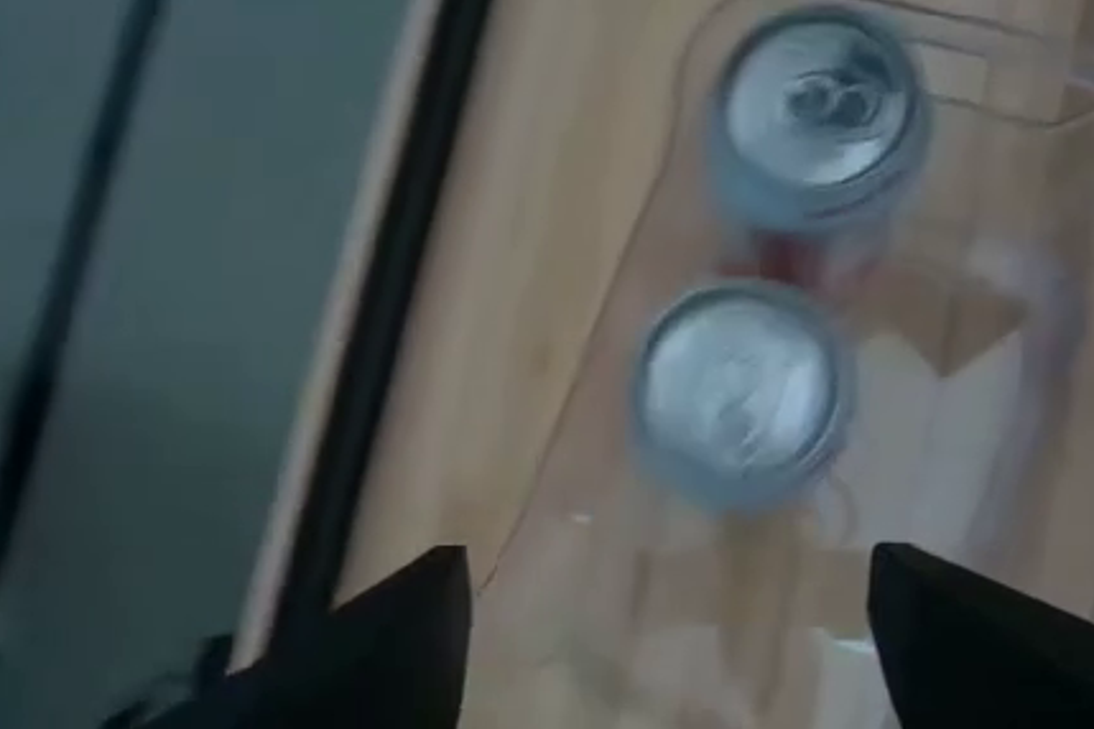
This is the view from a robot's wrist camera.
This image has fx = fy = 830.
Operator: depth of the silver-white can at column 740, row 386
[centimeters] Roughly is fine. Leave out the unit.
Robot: 21
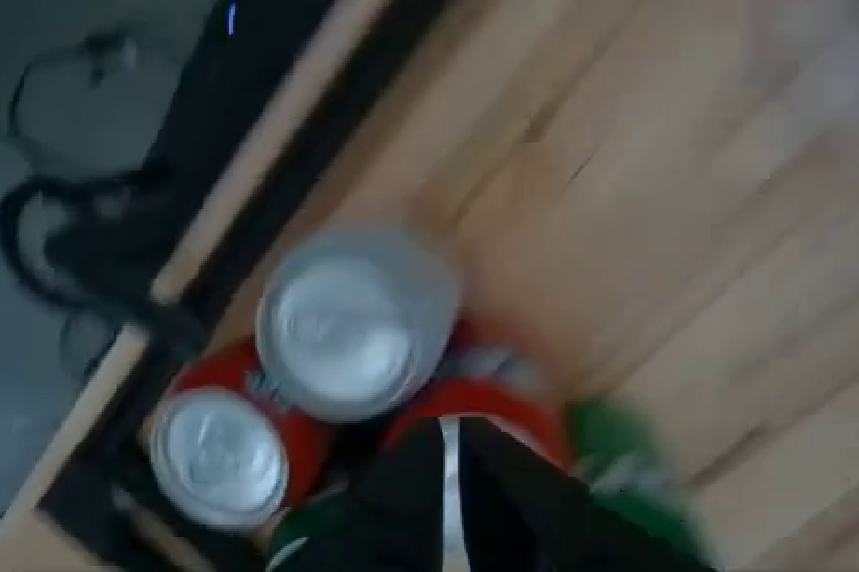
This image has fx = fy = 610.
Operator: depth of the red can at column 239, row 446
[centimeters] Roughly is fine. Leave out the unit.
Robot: 21
